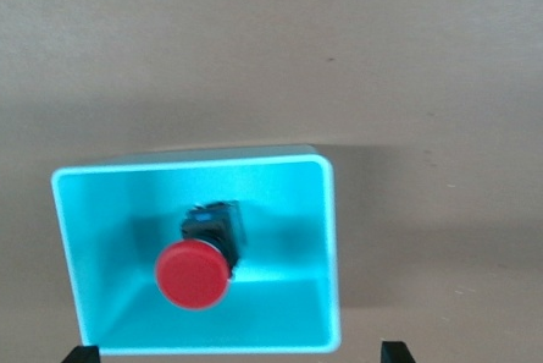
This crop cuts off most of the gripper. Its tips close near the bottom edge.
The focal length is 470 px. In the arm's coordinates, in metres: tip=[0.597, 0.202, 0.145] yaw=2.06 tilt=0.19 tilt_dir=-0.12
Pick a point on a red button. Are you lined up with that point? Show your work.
Red button: at (192, 270)
Where the gripper would land: (282, 214)
Offset right in the image ~ -0.038 m
Offset up in the image ~ -0.003 m
Image right, in the arm's axes = (cos(yaw), sin(yaw)) = (cos(2.06), sin(2.06)) = (-0.470, 0.883)
Image up, in the arm's axes = (-sin(yaw), cos(yaw)) = (-0.883, -0.470)
Move = offset right * image right + offset up * image up = -0.038 * (-0.470, 0.883) + (-0.003) * (-0.883, -0.470) = (0.021, -0.032) m
New position = tip + move = (0.597, 0.202) + (0.021, -0.032) = (0.618, 0.170) m
Distance to move = sqrt(0.021**2 + (-0.032)**2) = 0.038 m
Lined up (within 0.02 m)? 0.038 >= 0.02, so no
